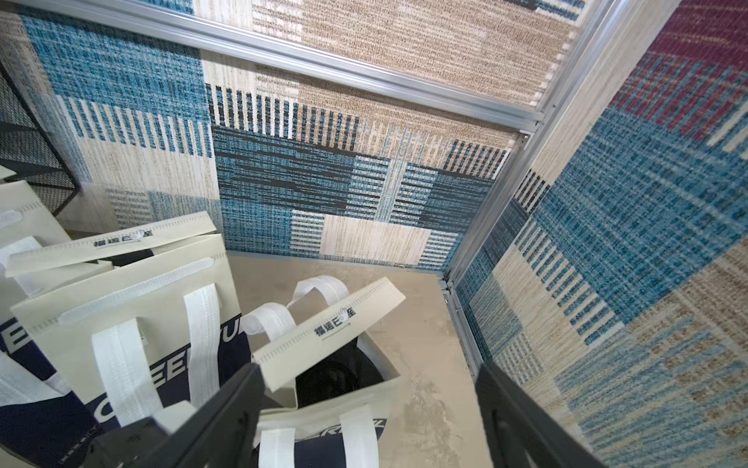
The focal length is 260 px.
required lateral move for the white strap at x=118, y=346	left
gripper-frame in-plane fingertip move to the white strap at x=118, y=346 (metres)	left: 0.181 / down: 0.065
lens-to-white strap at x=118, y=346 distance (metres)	0.188
